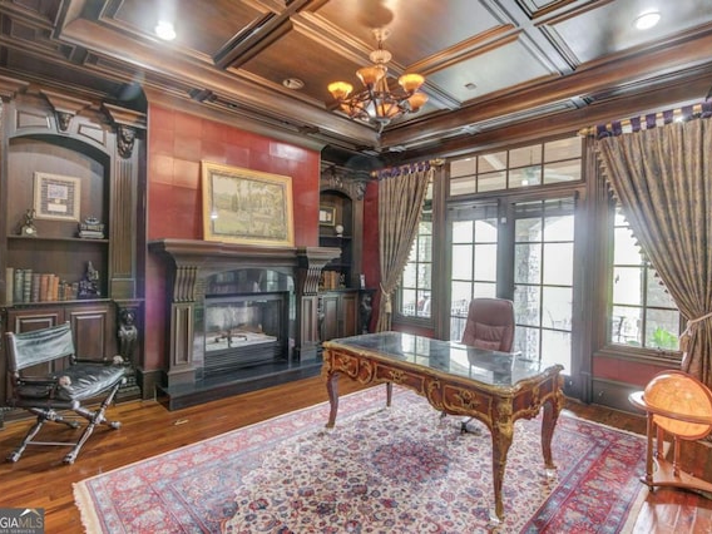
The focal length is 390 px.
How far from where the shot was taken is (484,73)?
3.43 metres

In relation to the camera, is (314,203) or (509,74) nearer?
(509,74)

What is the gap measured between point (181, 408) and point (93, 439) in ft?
2.41

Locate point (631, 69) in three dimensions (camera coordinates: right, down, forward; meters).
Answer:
(2.23, -1.60, 3.10)

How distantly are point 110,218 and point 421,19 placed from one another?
3211mm

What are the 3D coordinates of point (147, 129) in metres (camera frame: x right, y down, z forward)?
(-1.96, -1.29, 3.75)

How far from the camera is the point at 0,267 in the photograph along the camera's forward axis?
3.17 metres

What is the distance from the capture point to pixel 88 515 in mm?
2046

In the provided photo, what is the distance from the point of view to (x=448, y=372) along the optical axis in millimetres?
2223

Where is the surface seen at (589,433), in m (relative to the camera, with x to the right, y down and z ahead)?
(1.86, 1.32, 3.04)

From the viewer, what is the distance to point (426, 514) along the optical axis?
205 centimetres

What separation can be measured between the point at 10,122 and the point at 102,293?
1582 mm

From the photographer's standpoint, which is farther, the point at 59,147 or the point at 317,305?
the point at 317,305

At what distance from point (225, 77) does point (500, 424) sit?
11.8 ft

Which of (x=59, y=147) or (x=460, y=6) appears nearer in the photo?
(x=460, y=6)

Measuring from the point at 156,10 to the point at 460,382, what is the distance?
314cm

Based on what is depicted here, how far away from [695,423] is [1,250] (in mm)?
4896

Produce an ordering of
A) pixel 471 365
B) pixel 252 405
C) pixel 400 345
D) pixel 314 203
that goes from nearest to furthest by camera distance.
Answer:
pixel 471 365 → pixel 400 345 → pixel 252 405 → pixel 314 203

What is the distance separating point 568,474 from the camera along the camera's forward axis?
2441 millimetres

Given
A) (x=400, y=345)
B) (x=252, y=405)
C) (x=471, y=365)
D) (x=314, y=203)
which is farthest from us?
(x=314, y=203)

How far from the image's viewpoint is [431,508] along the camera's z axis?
2104 mm

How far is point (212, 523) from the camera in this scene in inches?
78.6

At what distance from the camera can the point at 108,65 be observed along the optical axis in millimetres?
3230
